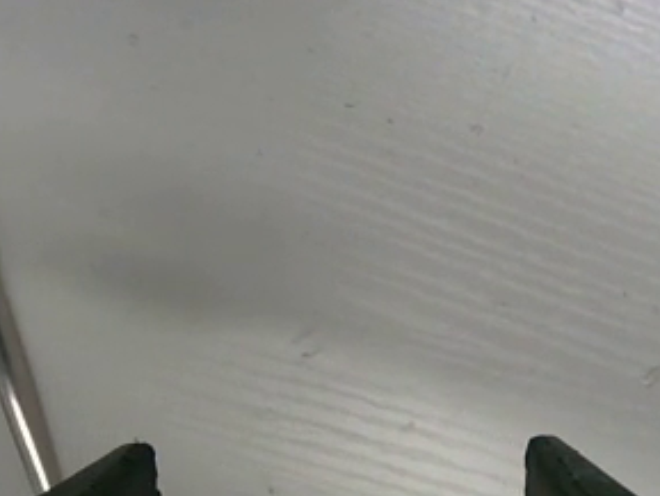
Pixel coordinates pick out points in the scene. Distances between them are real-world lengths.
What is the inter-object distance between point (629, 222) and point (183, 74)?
0.109 meters

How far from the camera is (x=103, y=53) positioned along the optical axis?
21.2cm

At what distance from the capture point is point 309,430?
22.4 centimetres

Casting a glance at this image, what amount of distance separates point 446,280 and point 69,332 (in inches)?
3.65

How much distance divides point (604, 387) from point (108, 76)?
139mm

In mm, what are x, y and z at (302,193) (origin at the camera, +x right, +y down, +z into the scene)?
(-6, -12, 214)

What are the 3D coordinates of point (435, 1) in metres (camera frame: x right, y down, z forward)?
(0.024, -0.054, 0.206)

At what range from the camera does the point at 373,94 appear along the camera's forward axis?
210 millimetres

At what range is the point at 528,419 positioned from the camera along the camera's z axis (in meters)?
0.221

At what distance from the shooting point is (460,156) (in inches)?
8.31

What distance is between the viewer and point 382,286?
21.7 centimetres

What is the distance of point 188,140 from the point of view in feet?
0.701

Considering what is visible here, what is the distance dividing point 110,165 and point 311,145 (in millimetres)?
47

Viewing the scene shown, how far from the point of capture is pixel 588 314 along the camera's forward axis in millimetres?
216

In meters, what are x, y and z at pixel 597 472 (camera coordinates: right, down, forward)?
(0.036, 0.030, 0.117)

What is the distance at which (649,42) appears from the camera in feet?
0.672
